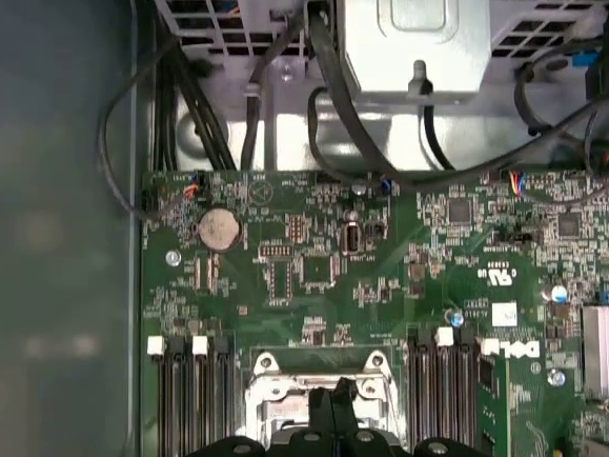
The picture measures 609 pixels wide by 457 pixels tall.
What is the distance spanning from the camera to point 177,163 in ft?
0.76

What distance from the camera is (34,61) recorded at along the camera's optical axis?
130 millimetres

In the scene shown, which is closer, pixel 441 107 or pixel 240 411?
pixel 240 411

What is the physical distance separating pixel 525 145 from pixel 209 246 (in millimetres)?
164

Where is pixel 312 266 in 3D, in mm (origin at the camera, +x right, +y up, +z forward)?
(4, -20, 213)

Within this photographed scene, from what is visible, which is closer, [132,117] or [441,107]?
[132,117]

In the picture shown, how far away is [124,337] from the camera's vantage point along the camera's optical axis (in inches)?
7.69

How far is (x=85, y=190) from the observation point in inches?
6.34

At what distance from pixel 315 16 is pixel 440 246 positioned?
12.5 centimetres

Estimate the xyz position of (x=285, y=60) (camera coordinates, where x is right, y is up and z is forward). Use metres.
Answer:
(-0.010, 0.091, 0.227)

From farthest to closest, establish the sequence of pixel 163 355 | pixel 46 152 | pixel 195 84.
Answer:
pixel 195 84
pixel 163 355
pixel 46 152

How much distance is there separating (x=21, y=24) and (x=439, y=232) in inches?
7.48

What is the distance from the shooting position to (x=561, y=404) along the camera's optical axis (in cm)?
21.1

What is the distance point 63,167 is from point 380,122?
0.16 meters

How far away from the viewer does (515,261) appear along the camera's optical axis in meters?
0.21

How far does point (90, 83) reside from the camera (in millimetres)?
166

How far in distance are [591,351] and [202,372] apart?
196 mm

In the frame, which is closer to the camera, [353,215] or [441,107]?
[353,215]

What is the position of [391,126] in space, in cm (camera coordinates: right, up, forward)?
(4.8, 5.6, 23.1)

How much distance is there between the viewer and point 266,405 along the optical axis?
203 mm

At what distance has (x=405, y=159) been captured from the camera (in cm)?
23.0

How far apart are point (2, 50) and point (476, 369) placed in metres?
0.22

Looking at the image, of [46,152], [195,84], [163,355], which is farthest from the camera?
[195,84]
